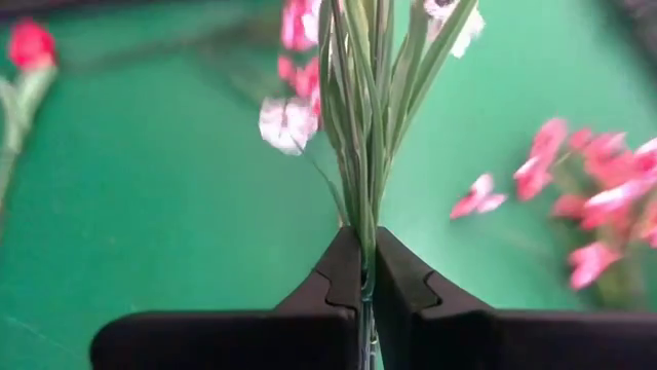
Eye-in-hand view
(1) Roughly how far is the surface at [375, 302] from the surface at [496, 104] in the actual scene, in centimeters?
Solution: Roughly 29.2 centimeters.
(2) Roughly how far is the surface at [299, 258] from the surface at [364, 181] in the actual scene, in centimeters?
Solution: Roughly 18.4 centimeters.
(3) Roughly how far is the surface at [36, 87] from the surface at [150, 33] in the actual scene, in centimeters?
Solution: Roughly 13.7 centimeters.
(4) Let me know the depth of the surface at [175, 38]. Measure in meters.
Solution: Roughly 0.387 meters.
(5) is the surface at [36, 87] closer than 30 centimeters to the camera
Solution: No.
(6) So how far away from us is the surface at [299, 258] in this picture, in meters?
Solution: Roughly 0.272 meters.
